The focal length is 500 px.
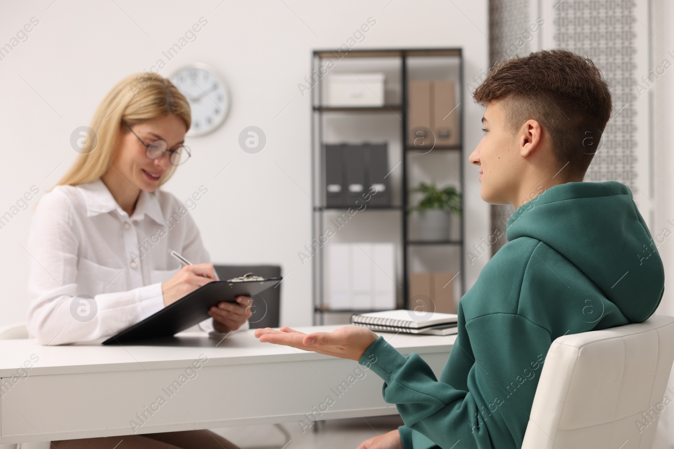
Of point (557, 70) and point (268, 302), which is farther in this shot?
point (268, 302)

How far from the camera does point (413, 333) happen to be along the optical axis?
45.7 inches

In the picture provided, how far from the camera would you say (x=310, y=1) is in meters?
3.23

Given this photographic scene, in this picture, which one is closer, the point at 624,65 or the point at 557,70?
the point at 557,70

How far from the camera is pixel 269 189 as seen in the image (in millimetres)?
3271

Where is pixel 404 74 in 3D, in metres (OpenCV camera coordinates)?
(0.40, -0.90, 3.03)

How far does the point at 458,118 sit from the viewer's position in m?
3.13

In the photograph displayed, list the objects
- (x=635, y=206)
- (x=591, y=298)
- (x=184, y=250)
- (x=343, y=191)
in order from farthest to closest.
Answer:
(x=343, y=191), (x=184, y=250), (x=635, y=206), (x=591, y=298)

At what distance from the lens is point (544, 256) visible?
0.68m

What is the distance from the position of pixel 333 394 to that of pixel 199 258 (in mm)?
906

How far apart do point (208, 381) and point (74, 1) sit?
3260 millimetres

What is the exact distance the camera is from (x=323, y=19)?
3215mm

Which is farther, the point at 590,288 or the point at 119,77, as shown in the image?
the point at 119,77

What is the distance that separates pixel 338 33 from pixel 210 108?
95cm

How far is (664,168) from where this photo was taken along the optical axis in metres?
2.91

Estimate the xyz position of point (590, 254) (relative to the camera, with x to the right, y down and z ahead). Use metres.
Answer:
(0.34, 0.04, 0.68)

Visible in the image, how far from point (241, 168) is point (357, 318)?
2.19m

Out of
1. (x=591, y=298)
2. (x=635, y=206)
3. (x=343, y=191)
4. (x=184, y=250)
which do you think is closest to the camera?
(x=591, y=298)

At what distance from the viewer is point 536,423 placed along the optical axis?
606 mm

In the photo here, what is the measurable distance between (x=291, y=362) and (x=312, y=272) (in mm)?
2302

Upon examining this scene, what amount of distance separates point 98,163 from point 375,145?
68.4 inches

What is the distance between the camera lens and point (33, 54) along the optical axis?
10.7ft

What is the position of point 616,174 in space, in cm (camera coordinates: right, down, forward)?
(174, -31, 314)
